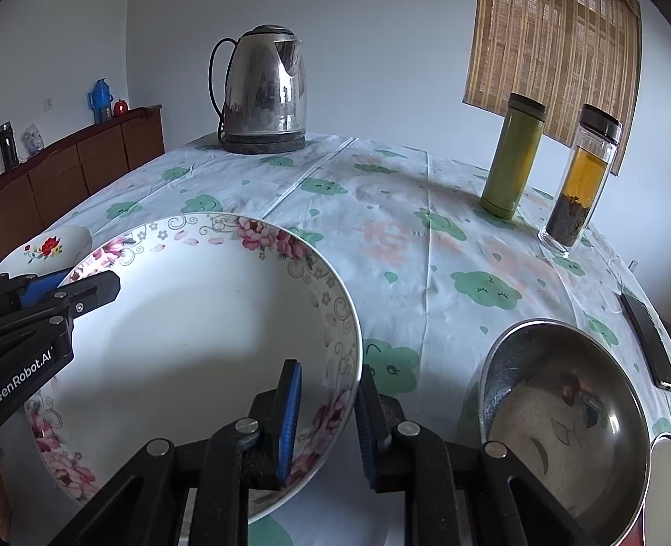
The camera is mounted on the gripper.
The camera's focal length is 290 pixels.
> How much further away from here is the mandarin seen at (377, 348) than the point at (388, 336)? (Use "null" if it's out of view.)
null
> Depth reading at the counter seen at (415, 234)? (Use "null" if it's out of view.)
0.294 metres
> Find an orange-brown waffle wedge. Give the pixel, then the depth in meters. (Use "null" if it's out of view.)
null
